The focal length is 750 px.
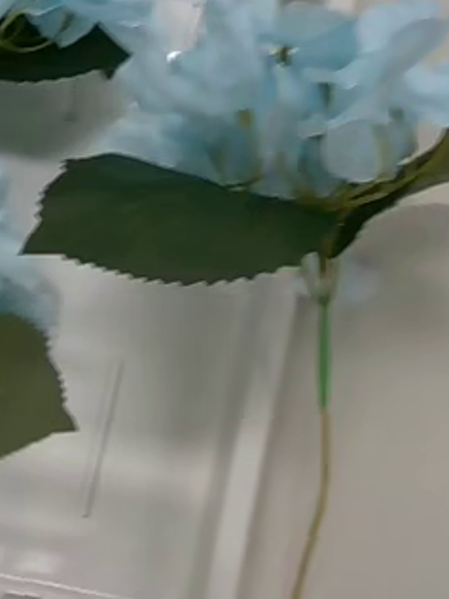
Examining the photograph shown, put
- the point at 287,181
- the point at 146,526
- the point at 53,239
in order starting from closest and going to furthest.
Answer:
the point at 53,239 → the point at 287,181 → the point at 146,526

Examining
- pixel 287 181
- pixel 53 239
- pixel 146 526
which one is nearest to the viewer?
pixel 53 239

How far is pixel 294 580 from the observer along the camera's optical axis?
1.157 feet

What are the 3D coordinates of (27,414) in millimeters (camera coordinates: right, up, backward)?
(-88, -51, -334)

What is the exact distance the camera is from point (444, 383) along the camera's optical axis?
37.0 cm

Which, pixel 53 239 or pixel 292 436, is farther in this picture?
pixel 292 436

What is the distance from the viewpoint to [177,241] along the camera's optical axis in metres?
0.232

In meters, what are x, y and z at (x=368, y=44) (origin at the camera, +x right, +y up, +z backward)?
(0.047, 0.083, -0.241)

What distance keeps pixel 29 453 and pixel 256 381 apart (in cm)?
10.8

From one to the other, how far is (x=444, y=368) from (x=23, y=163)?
0.747 ft

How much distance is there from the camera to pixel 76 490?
1.108ft

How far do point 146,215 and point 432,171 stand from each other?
0.118m

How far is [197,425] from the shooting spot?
34.6 cm

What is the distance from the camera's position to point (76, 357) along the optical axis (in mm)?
343

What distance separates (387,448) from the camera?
1.193ft

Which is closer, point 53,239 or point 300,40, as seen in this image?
point 53,239

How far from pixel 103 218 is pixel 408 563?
0.773 feet

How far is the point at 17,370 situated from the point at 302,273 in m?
0.139

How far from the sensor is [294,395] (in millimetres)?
362

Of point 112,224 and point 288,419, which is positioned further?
point 288,419

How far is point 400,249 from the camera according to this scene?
14.78 inches

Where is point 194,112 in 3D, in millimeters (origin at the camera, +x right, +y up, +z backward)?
(-11, 68, -269)

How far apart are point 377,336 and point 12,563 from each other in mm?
200
